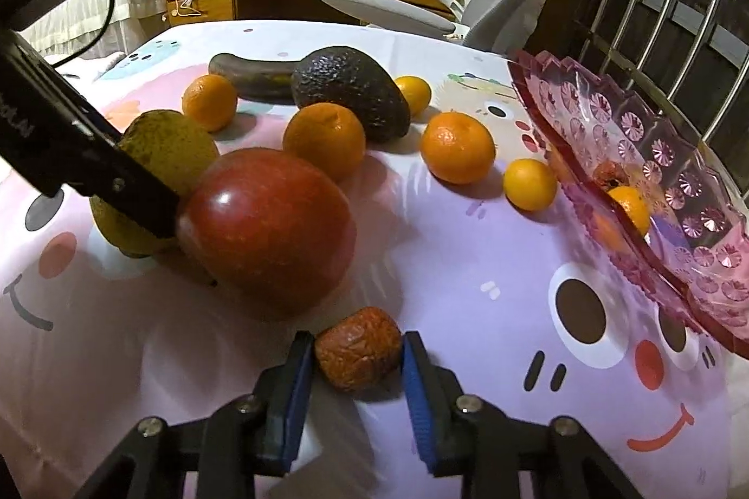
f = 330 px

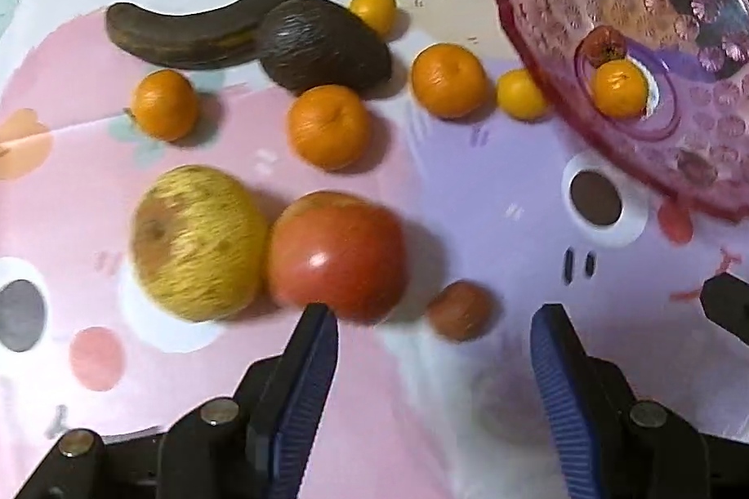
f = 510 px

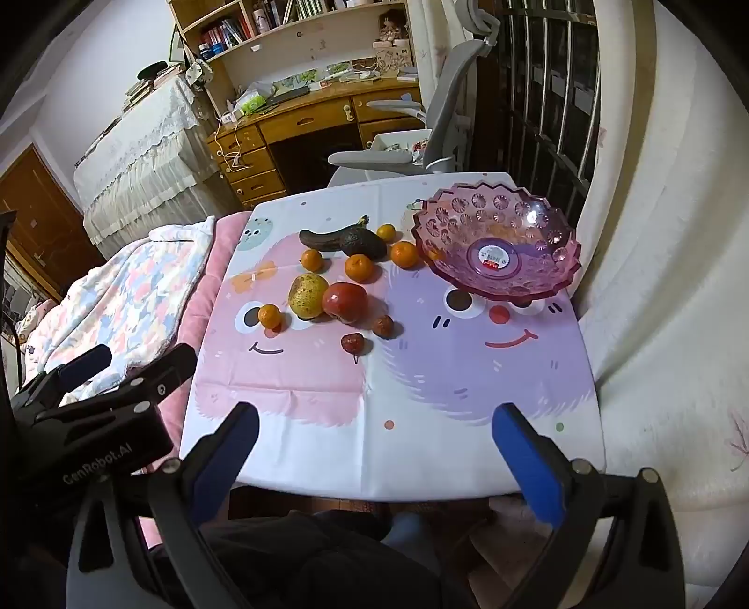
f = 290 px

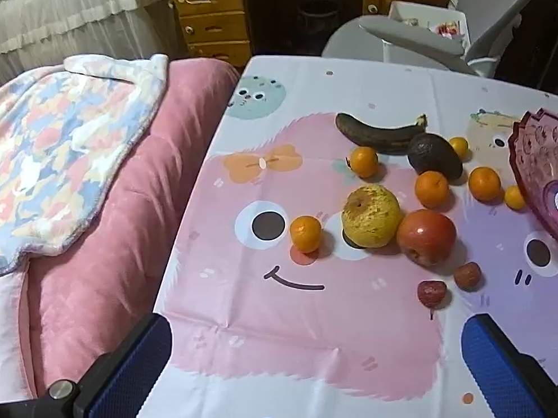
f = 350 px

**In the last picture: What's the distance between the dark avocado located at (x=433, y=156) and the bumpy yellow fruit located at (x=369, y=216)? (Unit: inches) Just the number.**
5.3

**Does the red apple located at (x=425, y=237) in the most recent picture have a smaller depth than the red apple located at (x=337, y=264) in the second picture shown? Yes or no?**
No.

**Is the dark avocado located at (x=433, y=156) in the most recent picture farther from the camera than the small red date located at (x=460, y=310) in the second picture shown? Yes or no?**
Yes.

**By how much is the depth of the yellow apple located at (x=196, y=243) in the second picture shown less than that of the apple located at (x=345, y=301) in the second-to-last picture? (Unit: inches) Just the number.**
8.1

